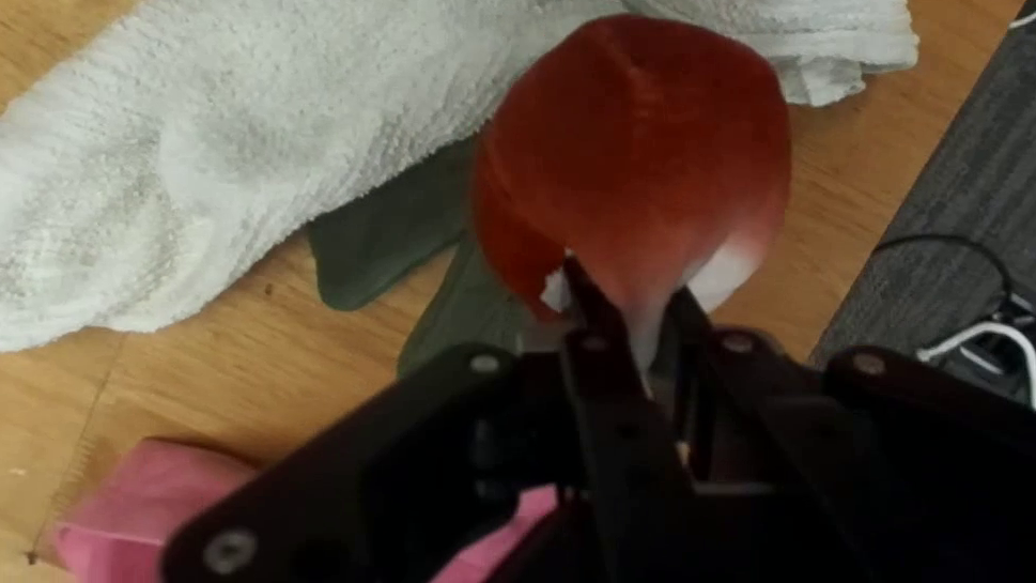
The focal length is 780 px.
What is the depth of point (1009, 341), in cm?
119.5
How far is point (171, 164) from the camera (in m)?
0.236
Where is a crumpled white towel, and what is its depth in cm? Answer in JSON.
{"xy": [220, 113], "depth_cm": 22.7}
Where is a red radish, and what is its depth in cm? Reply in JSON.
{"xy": [632, 125], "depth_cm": 15.5}
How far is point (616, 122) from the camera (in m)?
0.156
